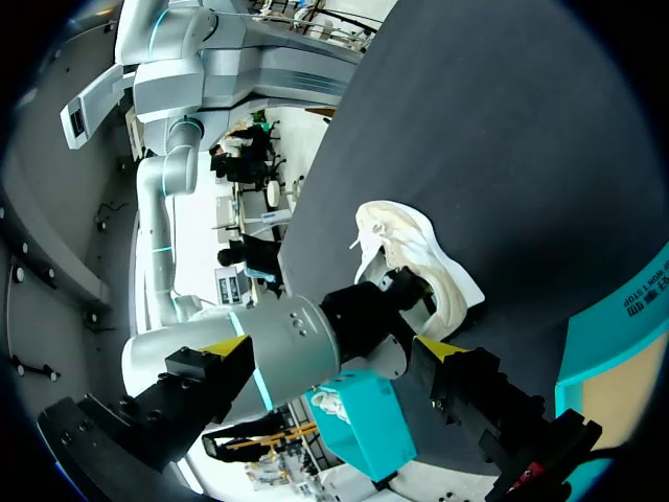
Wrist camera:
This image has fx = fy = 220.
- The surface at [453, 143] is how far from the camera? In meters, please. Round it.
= 0.27
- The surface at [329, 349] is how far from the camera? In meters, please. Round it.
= 0.17
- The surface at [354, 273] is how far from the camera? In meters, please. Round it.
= 0.56
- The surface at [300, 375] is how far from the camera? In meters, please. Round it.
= 0.16
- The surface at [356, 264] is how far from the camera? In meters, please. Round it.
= 0.55
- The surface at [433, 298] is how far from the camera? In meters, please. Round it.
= 0.31
